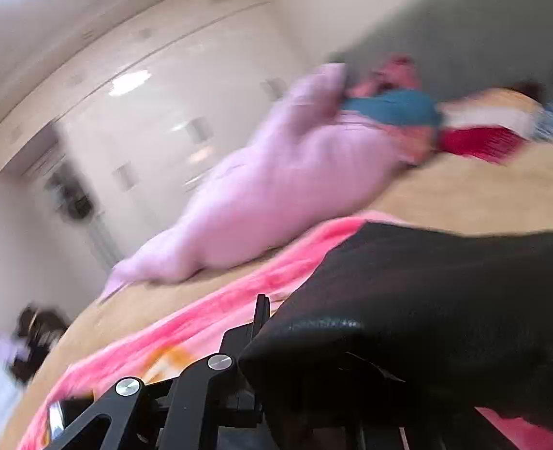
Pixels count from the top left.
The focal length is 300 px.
Input: Is pixel 267,206 less than 1 m out from the lens?
Output: yes
Input: Is pixel 444,86 less than 1.9 m out from the lens?
Output: yes
Input: Is pixel 231,95 less than 6.1 m out from the lens?
Output: yes
Input: Is pixel 59,264 less than 5 m out from the lens?
Output: yes
Input: Is pixel 202,64 less than 2 m out from the lens?
Output: no
Input: Is pixel 251,73 less than 5.7 m out from the lens?
Output: yes
Input: Estimate the distance between the camera and pixel 192,70. Give it in m.
Output: 2.41
Input: Let me check the distance from pixel 192,70 to pixel 231,95. Give it in m.
Output: 0.46
